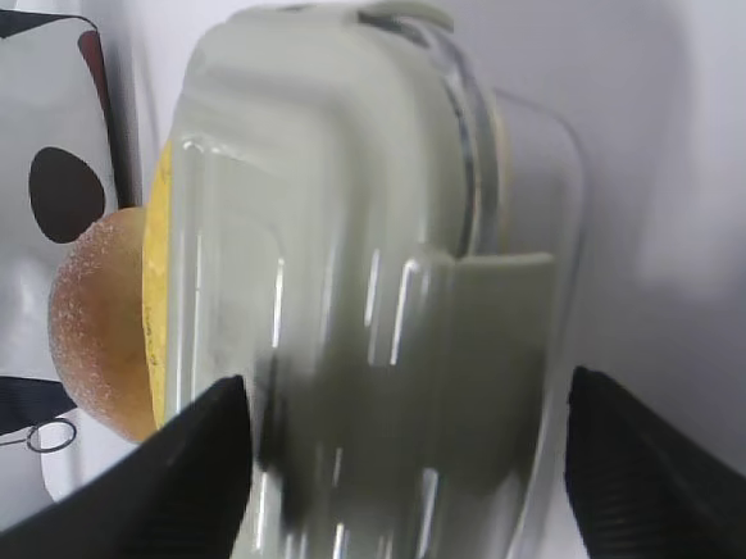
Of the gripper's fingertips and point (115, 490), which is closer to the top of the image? the gripper's fingertips
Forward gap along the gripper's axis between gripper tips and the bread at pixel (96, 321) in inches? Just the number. 6.1
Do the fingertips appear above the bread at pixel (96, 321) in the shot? no
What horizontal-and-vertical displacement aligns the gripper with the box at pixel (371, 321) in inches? left 0.2, then up 1.2
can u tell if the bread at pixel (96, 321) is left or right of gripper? left
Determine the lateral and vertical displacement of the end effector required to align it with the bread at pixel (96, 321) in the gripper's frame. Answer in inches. left 5.3, then down 2.3
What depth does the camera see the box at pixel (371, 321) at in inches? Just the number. 3.6
